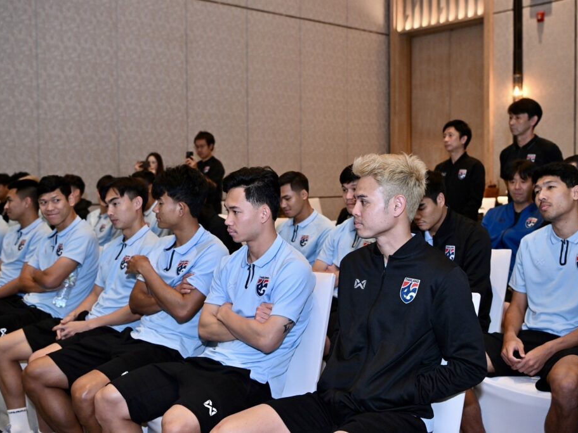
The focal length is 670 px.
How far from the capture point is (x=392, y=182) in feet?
7.44

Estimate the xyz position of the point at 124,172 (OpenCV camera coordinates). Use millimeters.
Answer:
(-1966, -529, 7918)

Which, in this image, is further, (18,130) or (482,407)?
(18,130)

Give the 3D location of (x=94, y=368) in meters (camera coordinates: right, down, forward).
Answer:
(-0.95, 0.74, 3.23)

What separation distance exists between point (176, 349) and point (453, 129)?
350cm

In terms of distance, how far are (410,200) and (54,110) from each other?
6.04m

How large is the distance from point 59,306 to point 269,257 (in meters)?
1.89

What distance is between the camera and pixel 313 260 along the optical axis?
4.70 metres

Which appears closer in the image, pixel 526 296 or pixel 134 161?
pixel 526 296

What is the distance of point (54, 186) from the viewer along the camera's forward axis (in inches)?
163

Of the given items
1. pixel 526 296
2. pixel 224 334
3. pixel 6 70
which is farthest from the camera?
pixel 6 70

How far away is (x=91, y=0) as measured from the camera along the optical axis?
25.0 feet

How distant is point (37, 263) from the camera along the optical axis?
13.7ft

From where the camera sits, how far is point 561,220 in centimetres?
301

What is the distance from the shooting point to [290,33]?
9.59 metres

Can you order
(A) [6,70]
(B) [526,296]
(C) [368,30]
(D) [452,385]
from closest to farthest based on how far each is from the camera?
(D) [452,385]
(B) [526,296]
(A) [6,70]
(C) [368,30]

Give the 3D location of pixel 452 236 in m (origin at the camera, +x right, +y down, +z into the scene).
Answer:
(0.84, 0.10, 3.41)

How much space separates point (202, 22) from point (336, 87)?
2496mm

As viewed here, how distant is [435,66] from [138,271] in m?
8.55

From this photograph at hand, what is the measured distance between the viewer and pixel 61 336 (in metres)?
3.52

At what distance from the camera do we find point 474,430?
2.86 m

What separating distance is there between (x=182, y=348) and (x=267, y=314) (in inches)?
29.3

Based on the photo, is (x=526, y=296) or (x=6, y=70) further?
(x=6, y=70)
